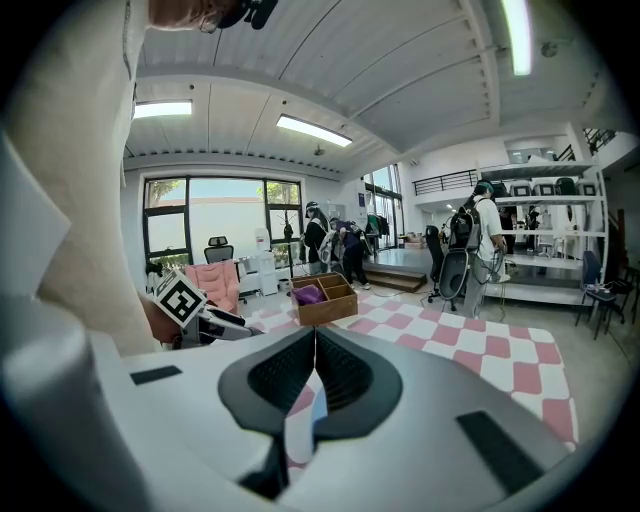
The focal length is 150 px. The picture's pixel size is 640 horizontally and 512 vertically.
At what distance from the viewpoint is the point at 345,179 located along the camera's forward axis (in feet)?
13.06

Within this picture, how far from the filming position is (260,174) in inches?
117.91

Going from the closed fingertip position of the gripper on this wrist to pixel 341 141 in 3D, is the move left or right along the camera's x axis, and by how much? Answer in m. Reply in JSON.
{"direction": "right", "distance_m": 0.366}

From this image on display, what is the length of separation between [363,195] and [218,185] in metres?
4.15

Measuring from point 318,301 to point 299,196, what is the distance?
3.70 meters

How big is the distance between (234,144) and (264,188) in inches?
47.08

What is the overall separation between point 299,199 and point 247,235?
1579 mm

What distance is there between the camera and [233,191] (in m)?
2.91

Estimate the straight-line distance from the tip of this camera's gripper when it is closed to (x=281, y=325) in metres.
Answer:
0.39

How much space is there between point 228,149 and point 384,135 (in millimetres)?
2890

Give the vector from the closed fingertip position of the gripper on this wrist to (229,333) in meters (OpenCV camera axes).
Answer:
(-0.167, 0.106, 0.144)

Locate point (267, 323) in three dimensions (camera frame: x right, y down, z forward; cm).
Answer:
(-16.5, 23.1, 45.3)

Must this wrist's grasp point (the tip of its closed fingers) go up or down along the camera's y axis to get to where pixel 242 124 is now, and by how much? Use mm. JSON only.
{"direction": "up", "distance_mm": 2002}

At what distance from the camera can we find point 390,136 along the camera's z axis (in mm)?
2269

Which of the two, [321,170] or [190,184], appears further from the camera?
[321,170]

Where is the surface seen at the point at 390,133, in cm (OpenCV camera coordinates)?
(133.1, -219.3, 218.8)

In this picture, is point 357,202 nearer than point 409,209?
Yes

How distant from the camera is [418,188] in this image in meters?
5.51

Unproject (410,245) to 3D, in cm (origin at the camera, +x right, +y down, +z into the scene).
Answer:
(382.4, -30.0, 567.1)

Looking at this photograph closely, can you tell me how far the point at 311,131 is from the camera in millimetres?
1723

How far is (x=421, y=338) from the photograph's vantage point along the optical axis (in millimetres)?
301

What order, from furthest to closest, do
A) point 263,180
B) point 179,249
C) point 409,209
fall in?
point 409,209 → point 263,180 → point 179,249

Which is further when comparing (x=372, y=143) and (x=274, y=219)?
(x=274, y=219)

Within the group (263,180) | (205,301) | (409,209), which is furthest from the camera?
(409,209)

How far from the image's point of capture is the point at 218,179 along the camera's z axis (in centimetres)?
269.2

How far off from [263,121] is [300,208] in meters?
2.19

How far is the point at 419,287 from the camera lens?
7.938 ft
